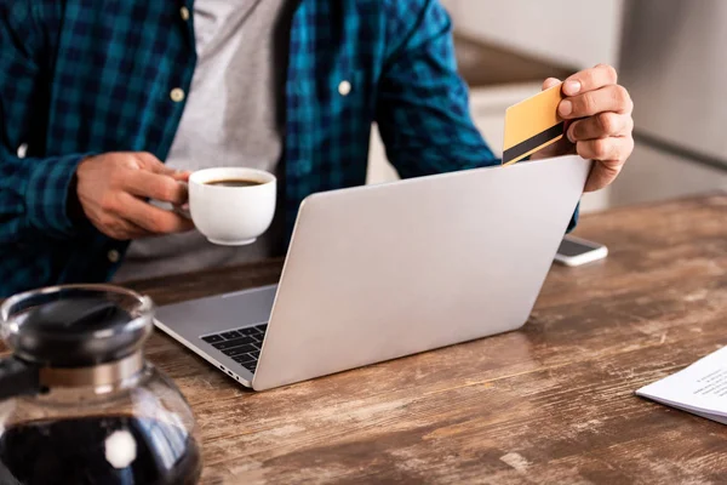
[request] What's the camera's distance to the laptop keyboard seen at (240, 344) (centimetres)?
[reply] ~139.9 centimetres.
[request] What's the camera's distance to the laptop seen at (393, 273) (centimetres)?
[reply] ~132.2 centimetres.
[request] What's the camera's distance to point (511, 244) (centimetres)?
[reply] ~139.5 centimetres.
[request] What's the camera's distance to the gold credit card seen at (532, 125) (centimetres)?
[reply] ~137.8 centimetres.
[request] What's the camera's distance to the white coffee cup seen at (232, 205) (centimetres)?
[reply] ~143.9 centimetres.
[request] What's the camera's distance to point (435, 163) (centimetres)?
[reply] ~183.4 centimetres.
